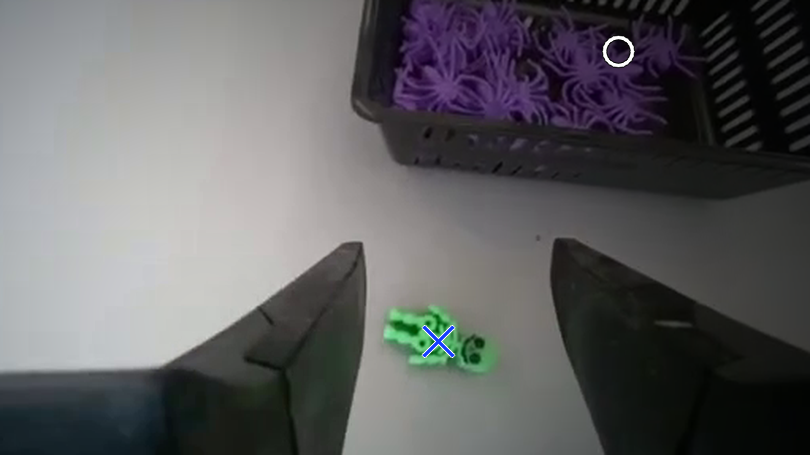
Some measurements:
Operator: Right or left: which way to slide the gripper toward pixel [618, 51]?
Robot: Right
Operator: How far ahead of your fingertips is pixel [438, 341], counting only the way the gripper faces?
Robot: 0.041 meters
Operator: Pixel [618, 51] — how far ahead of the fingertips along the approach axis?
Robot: 0.130 meters
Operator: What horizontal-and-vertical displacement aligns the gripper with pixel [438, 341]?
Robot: Left: 0.001 meters and down: 0.049 meters
